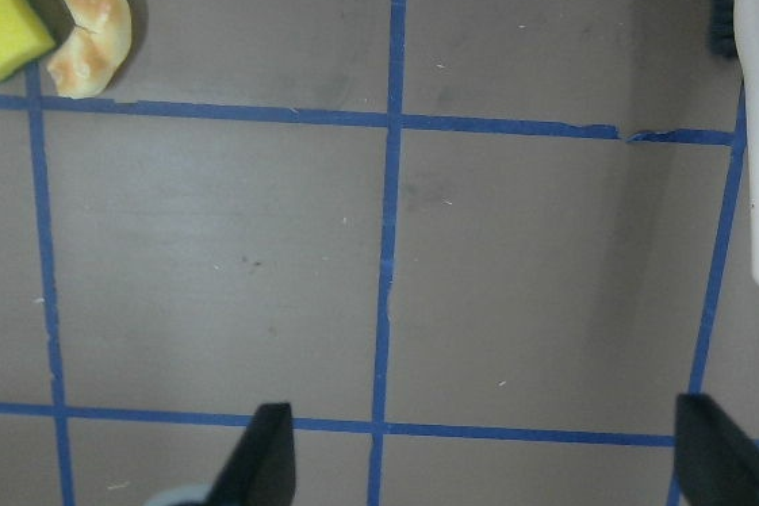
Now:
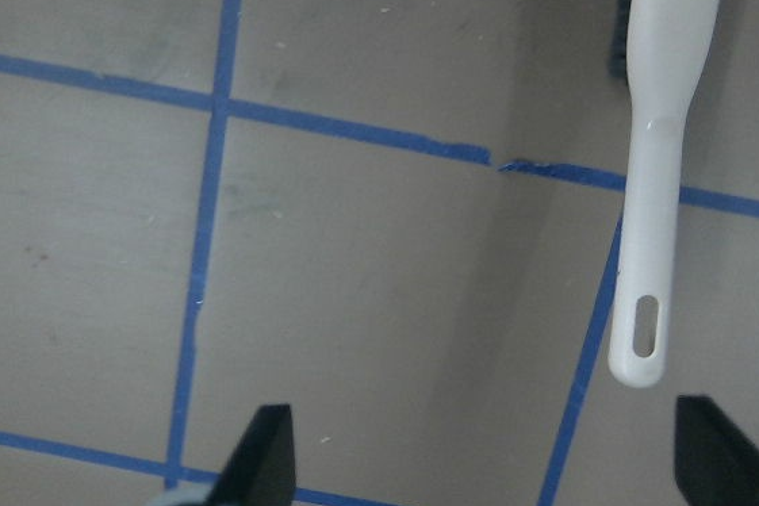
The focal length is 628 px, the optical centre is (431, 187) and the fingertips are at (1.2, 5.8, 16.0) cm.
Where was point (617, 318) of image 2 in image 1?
[757, 240]
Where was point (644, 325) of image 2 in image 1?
out of view
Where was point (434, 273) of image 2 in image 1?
[581, 233]
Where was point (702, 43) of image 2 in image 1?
out of view
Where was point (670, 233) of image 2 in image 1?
out of view
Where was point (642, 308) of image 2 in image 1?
out of view
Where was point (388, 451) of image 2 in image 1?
[554, 386]
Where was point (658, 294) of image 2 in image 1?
out of view
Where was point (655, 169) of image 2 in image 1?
out of view
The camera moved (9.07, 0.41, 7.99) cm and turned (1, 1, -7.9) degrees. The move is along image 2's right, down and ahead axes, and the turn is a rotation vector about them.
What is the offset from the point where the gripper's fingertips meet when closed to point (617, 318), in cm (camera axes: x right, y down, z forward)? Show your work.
Match in image 1: (757, 240)
Lens distortion: small
Corrected for the turn = (757, 240) rotated by (-1, -1, 7.9) degrees = (733, 294)
Disparity in x = 733 - 617 = 116 px
Pixels from centre = 733 - 431 = 302 px
Depth = (focal length * move right - pixels from centre * move ahead) / disparity = (628 * 9.07 - 302 * 7.99) / 116 = (5695.96 - 2412.98) / 116 = 3282.98 / 116 = 28.3 cm
Right of the camera = (x - centre x) * depth / focal length = (617 - 431) * 28.3 / 628 = 8.4 cm
Down from the camera = (y - centre y) * depth / focal length = (318 - 187) * 28.3 / 628 = 5.9 cm
From the fingertips = (right, down, depth) - fingertips = (8.4, 5.9, 28.3) - (1.2, 5.8, 16.0) = (7.2, 0.1, 12.3) cm
Between the fingers? no
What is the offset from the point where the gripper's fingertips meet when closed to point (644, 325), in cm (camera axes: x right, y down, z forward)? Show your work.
Match in image 1: out of view, so can't triangulate
Estimated depth: about 28.5 cm
Right of the camera = (x - centre x) * depth / focal length = (644 - 431) * 28.5 / 628 = 9.7 cm
Down from the camera = (y - centre y) * depth / focal length = (325 - 187) * 28.5 / 628 = 6.3 cm
From the fingertips = (right, down, depth) - fingertips = (9.7, 6.3, 28.5) - (1.2, 5.8, 16.0) = (8.5, 0.5, 12.5) cm
Between the fingers? no
